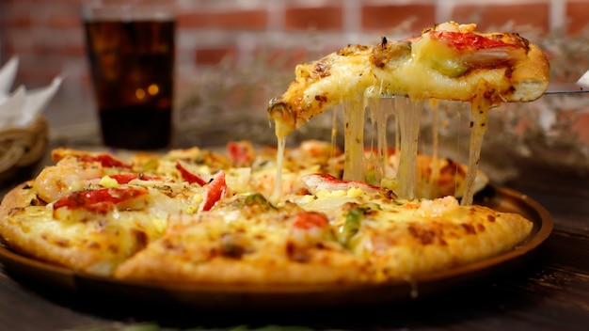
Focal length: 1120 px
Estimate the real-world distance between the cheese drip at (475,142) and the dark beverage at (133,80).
Best guess: 14.0 inches.
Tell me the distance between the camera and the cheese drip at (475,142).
Looks like 22.1 inches.
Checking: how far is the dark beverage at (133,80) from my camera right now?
About 33.2 inches from the camera.
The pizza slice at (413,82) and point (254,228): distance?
The distance is about 4.8 inches.
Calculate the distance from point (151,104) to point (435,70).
Looks like 14.0 inches.
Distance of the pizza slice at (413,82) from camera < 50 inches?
Yes
